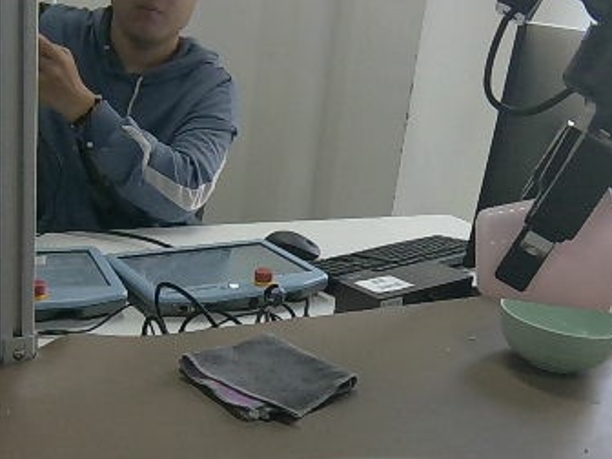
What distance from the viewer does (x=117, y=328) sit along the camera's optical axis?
1105mm

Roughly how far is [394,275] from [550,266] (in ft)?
2.56

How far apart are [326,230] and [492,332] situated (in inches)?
30.10

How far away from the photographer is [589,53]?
0.49 meters

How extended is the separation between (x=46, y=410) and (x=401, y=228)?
3.945ft

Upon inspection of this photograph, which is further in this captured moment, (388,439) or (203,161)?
(203,161)

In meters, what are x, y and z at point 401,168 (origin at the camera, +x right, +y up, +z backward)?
(0.294, 0.186, -2.630)

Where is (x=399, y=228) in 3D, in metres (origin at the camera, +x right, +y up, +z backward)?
(0.199, 0.001, -1.796)

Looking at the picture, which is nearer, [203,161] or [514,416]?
[514,416]

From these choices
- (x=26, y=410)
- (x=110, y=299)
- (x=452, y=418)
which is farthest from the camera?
(x=110, y=299)

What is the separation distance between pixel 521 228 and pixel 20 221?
1.405ft

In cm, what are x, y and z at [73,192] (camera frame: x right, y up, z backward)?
(-40.8, 6.4, -150.9)

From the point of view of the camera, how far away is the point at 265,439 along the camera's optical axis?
0.67 meters

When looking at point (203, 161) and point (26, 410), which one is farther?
point (203, 161)

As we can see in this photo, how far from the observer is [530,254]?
492 millimetres

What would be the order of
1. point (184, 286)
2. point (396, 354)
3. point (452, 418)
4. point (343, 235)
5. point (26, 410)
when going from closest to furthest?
point (26, 410) → point (452, 418) → point (396, 354) → point (184, 286) → point (343, 235)

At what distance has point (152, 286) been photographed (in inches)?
47.55

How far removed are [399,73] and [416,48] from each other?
0.298 ft

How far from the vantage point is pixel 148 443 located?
0.65 m

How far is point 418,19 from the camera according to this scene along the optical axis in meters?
2.51

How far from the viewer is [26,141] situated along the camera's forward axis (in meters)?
0.70

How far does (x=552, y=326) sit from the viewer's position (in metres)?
0.95

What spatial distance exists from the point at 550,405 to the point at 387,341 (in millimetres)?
190
